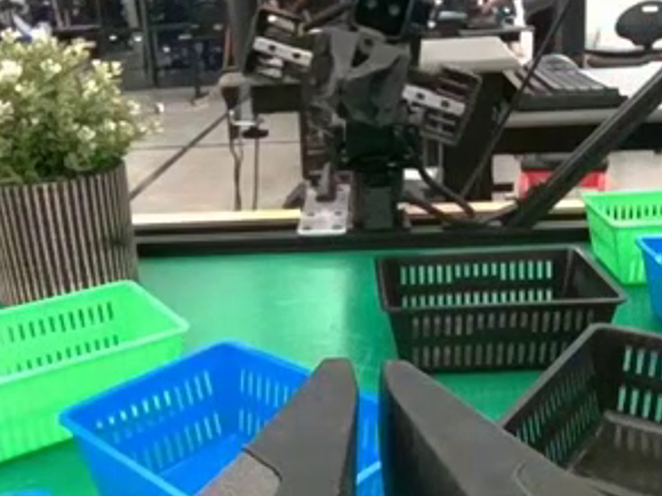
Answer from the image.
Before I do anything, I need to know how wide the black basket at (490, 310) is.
140 millimeters
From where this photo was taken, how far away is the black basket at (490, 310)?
458 millimeters
